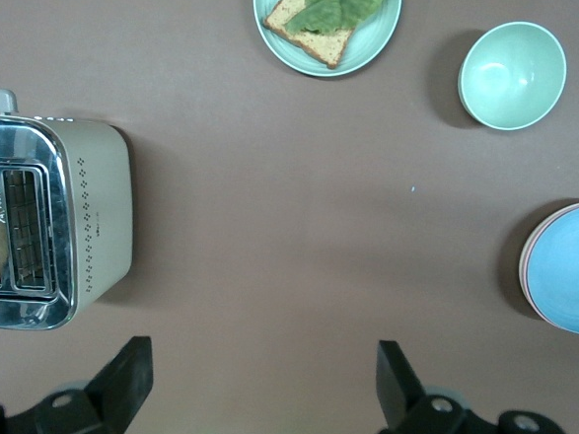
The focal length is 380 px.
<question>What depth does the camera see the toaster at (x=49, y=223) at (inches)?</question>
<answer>17.0</answer>
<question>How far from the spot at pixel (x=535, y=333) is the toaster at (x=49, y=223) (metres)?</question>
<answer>0.725</answer>
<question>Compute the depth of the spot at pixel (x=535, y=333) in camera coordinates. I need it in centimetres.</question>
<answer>62.1</answer>
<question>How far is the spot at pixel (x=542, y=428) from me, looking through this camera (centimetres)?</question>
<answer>9.3</answer>
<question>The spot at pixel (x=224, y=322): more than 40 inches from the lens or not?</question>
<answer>No.</answer>
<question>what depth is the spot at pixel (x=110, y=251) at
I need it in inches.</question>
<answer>20.6</answer>
